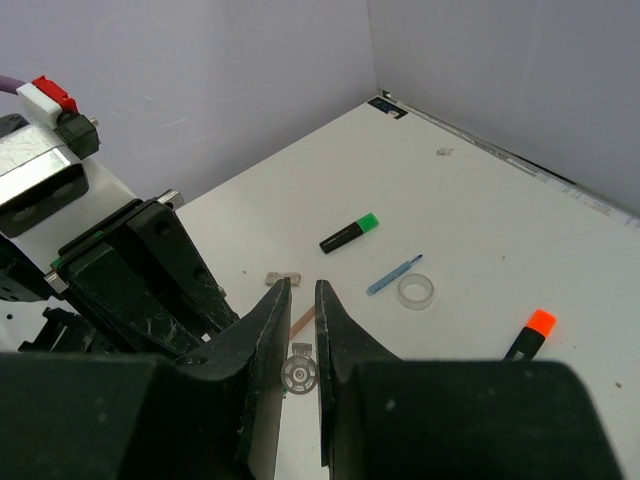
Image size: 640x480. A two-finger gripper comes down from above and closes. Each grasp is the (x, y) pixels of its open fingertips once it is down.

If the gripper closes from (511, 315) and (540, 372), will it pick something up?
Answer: Yes

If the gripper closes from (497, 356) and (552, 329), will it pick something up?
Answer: No

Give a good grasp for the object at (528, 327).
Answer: [[513, 327], [551, 349]]

